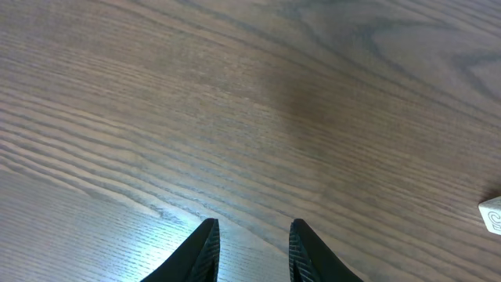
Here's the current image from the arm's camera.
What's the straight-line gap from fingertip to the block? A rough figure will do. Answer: 29 centimetres
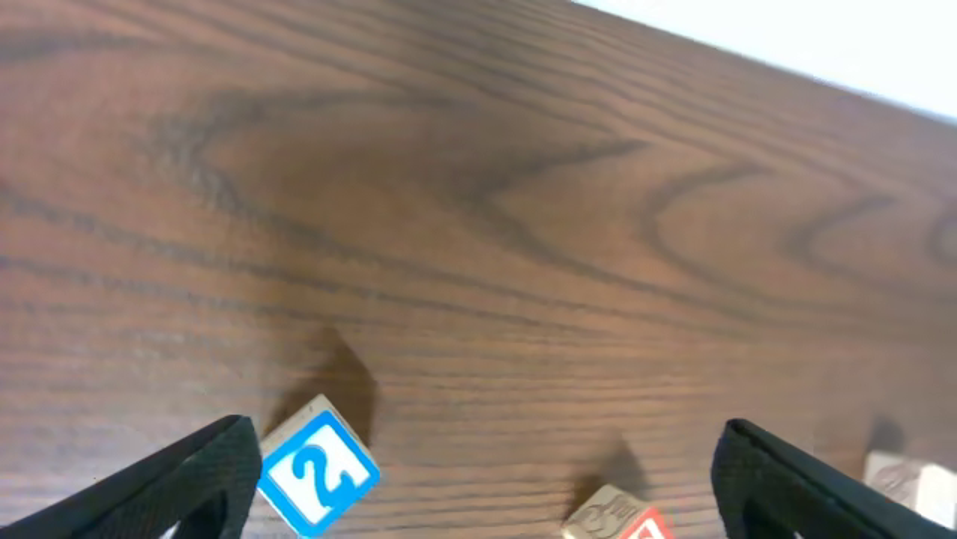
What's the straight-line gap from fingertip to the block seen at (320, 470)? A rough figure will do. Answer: 8 centimetres
